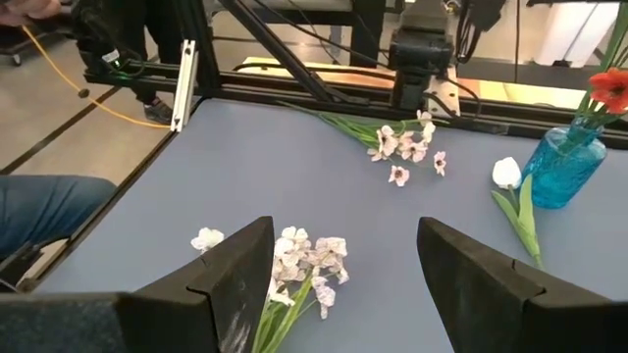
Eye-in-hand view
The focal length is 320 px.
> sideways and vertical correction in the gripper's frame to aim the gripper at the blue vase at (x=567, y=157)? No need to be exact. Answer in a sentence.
To line the gripper up with the blue vase at (x=567, y=157) in its own frame, it should move 27 centimetres right and 5 centimetres down.
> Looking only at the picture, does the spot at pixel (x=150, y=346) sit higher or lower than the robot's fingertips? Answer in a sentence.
In the picture, the spot at pixel (x=150, y=346) appears lower than the robot's fingertips.
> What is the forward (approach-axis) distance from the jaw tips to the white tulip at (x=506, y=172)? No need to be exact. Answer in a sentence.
The remaining forward travel before the fingers are even with the white tulip at (x=506, y=172) is 29 centimetres.
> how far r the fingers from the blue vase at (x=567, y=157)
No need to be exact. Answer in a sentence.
Measured at the fingertips, my distance to the blue vase at (x=567, y=157) is 37 centimetres.
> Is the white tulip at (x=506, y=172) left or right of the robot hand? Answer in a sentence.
Aligning the TCP with the white tulip at (x=506, y=172) requires a shift to the right.
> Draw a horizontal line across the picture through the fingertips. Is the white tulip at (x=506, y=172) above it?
Yes.
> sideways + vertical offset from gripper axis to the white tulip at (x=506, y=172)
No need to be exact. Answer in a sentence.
Aligning the claw with the white tulip at (x=506, y=172) in the gripper's frame takes 23 centimetres right and 8 centimetres down.
